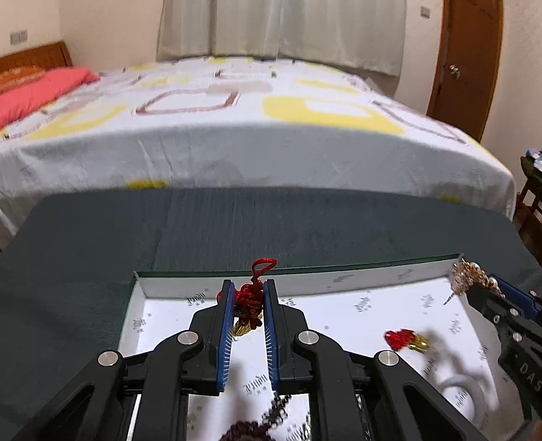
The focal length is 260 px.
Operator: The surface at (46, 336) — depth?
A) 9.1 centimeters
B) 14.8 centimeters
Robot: B)
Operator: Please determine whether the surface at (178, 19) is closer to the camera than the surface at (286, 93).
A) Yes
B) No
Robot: B)
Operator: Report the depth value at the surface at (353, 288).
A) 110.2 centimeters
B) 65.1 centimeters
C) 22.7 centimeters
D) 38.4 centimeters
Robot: C)
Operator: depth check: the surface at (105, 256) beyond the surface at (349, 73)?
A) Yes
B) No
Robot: B)
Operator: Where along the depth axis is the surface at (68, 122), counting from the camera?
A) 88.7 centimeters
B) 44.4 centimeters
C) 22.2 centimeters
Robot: B)
